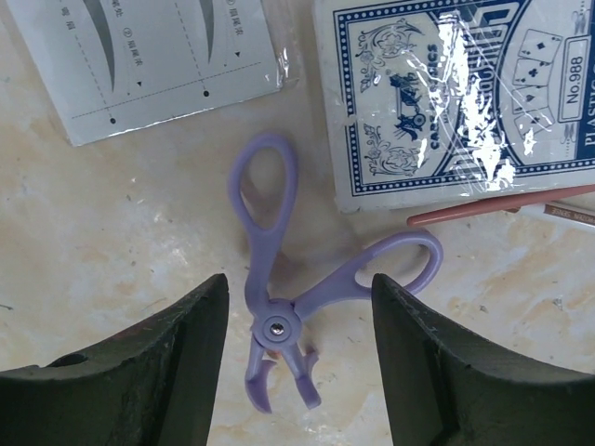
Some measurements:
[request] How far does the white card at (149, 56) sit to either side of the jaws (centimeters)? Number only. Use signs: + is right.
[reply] -5
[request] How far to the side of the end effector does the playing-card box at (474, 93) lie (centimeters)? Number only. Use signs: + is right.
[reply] 5
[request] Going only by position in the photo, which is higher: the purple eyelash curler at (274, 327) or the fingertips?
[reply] The fingertips
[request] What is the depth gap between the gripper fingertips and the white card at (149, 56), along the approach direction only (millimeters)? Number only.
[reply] 50
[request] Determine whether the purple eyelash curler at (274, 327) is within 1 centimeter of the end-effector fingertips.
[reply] No
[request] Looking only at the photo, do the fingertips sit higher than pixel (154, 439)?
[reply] Yes
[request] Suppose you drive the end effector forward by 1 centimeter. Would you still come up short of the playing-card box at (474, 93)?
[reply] Yes
